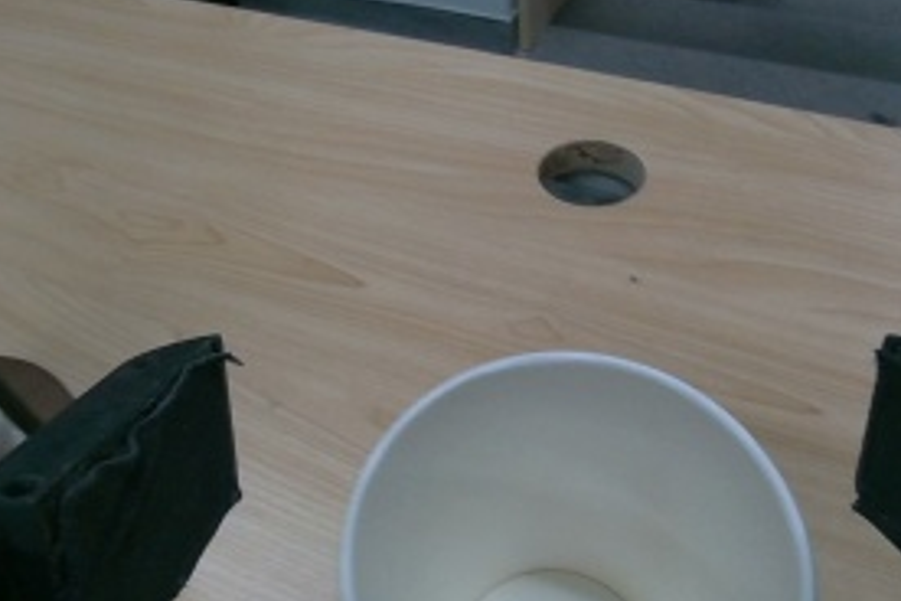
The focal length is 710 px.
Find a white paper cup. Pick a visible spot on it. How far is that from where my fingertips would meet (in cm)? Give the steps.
Where the fingertips would meet: pixel (537, 360), depth: about 11.2 cm
White paper cup: pixel (484, 563), depth: about 18.4 cm
Forward = object depth - fingertip depth = 18.4 - 11.2 = 7.2 cm
Right of the fingertips: about -0.8 cm
Down from the fingertips: about 5.7 cm
Total distance = sqrt(forward^2 + right^2 + down^2) = sqrt(7.2^2 + (-0.8)^2 + 5.7^2) = 9.2 cm
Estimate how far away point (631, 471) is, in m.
0.15
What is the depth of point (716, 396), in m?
0.25
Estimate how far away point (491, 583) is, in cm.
19.5
